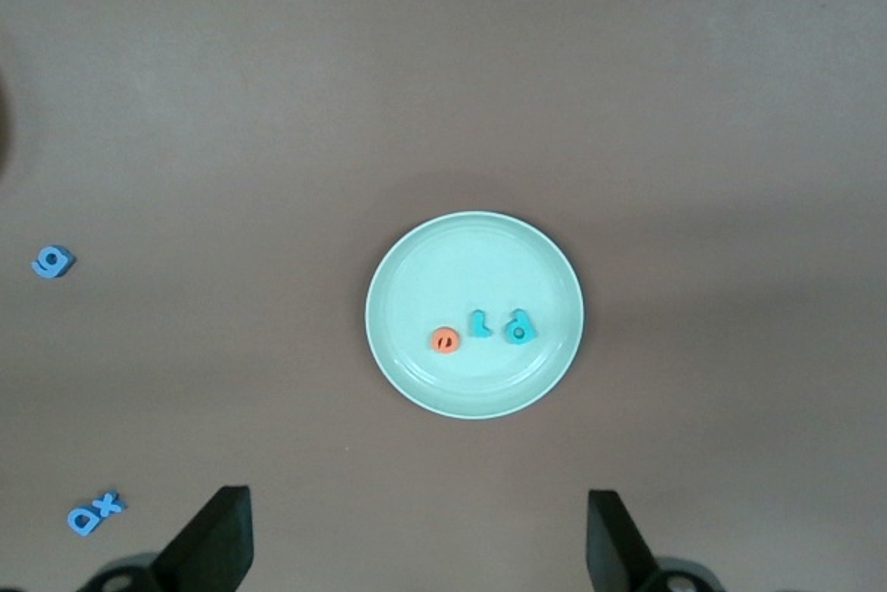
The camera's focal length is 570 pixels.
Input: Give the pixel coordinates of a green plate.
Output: (x=459, y=264)
